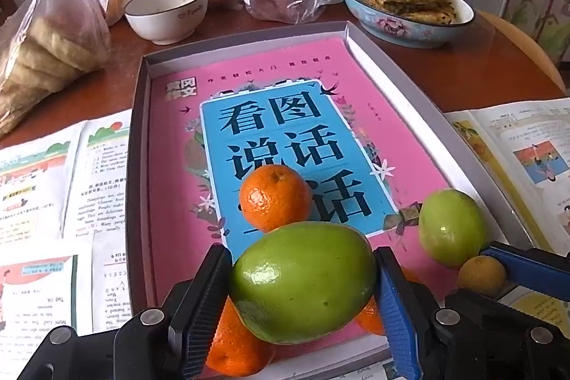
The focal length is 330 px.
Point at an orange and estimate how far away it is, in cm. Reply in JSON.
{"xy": [273, 194], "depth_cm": 18.1}
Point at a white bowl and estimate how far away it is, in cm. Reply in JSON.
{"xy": [167, 14], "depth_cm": 32.7}
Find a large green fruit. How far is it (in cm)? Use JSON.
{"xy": [306, 278], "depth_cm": 9.5}
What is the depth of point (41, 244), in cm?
19.4
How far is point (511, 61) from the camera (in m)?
0.393
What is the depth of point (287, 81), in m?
0.306
